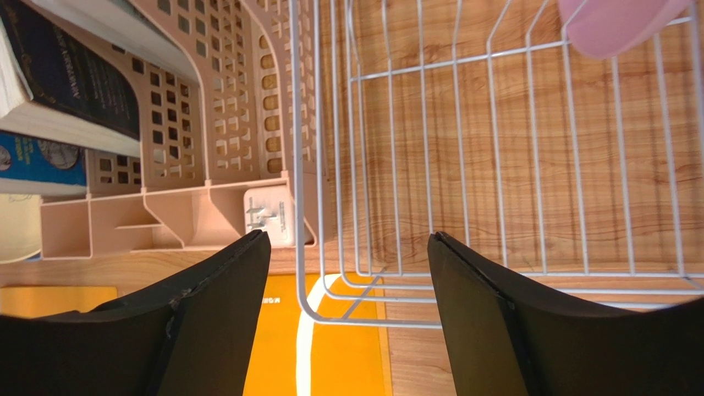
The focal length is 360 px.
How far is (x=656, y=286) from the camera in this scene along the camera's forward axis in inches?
11.07

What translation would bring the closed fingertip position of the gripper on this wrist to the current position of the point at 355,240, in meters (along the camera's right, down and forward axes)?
(0.009, 0.027, 0.211)

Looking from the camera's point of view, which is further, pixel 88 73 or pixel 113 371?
pixel 88 73

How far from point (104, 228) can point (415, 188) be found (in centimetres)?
33.9

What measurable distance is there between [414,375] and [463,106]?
0.865 ft

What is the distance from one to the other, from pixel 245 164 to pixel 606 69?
34.4 cm

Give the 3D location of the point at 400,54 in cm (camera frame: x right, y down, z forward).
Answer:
(5.2, -14.1, 35.1)

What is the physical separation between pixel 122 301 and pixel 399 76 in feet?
1.06

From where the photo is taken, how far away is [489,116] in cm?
32.4

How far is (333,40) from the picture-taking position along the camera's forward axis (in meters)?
0.35

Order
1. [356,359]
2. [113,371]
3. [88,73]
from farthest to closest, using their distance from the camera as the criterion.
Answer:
1. [356,359]
2. [88,73]
3. [113,371]

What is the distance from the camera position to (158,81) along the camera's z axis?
0.38 metres

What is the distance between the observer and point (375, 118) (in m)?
0.36

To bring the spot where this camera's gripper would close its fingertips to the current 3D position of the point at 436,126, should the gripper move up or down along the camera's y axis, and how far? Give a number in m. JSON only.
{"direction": "up", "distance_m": 0.084}

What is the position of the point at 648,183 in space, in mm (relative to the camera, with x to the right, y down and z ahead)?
(243, -11, 283)

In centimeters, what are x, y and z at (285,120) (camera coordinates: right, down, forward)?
(-5.3, -6.5, 30.0)

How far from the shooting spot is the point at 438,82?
339mm

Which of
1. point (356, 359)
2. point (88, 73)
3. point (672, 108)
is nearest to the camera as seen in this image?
point (672, 108)

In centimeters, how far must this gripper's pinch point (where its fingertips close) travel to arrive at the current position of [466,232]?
20.7

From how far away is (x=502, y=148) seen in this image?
32.0 cm

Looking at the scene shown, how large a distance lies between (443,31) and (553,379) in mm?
340

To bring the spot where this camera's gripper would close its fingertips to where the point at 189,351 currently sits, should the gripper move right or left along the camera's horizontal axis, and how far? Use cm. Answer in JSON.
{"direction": "left", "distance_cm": 3.5}

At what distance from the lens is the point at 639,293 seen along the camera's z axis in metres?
0.28

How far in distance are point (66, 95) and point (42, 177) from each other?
0.345 feet

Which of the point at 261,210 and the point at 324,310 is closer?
the point at 261,210

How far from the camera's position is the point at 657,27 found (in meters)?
0.19

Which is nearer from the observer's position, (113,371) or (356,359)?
(113,371)
